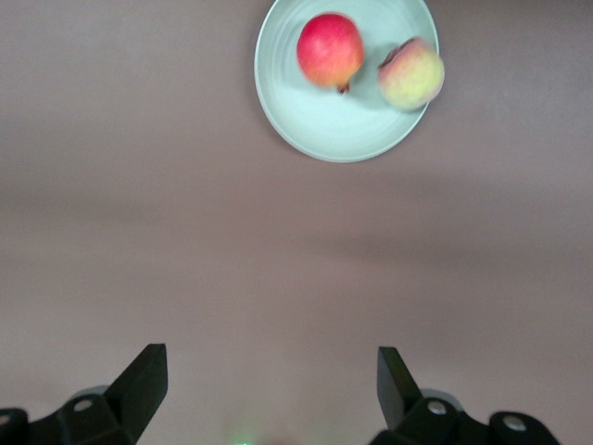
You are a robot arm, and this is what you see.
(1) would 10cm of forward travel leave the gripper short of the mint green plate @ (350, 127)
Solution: Yes
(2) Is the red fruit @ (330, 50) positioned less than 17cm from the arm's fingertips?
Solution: No
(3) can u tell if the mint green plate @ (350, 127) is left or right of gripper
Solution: Right
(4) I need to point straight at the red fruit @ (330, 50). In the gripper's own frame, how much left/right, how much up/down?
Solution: Right by 4.8cm / up by 22.2cm
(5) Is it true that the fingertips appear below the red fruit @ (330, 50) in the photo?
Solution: Yes
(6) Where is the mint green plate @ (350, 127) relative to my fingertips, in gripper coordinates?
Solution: Right by 8.3cm / up by 15.1cm / forward by 33.6cm
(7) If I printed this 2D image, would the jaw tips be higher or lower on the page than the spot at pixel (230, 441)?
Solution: Higher
